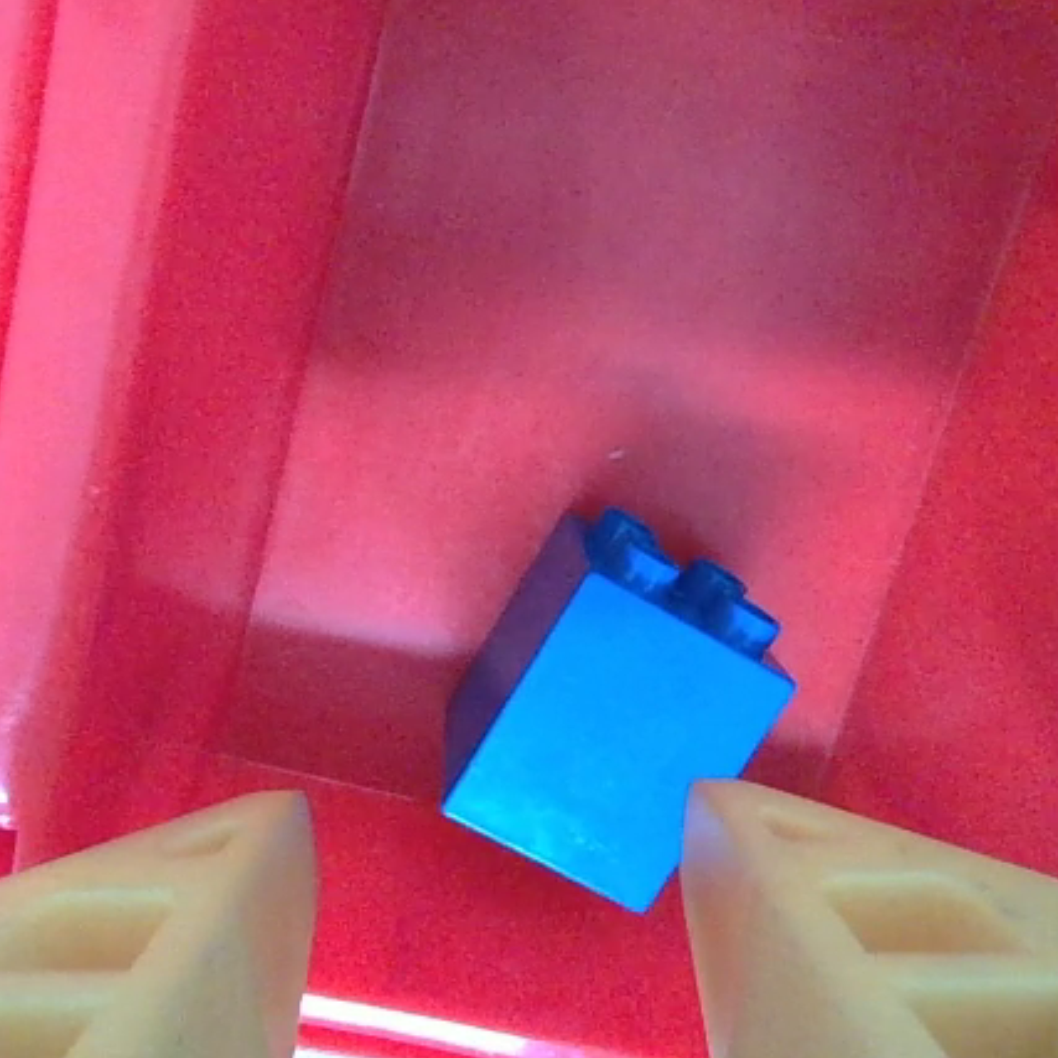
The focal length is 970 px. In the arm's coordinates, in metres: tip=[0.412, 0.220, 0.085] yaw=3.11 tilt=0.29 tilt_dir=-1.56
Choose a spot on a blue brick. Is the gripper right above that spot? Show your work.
Blue brick: pixel (620, 687)
Spot straight below the gripper: (500, 710)
Gap right in the image ~ 0.015 m
Gap up in the image ~ 0.003 m
Image right, in the arm's axes = (cos(yaw), sin(yaw)) = (cos(3.11), sin(3.11)) = (-1.000, 0.032)
Image up, in the arm's axes = (-sin(yaw), cos(yaw)) = (-0.032, -1.000)
Move = gap right * image right + gap up * image up = 0.015 * (-1.000, 0.032) + 0.003 * (-0.032, -1.000) = (-0.015, -0.003) m
Goal = tip + move = (0.412, 0.220) + (-0.015, -0.003) = (0.397, 0.217) m
Distance to move = sqrt((-0.015)**2 + (-0.003)**2) = 0.015 m
Lined up (within 0.02 m)? 0.015 < 0.02, so yes
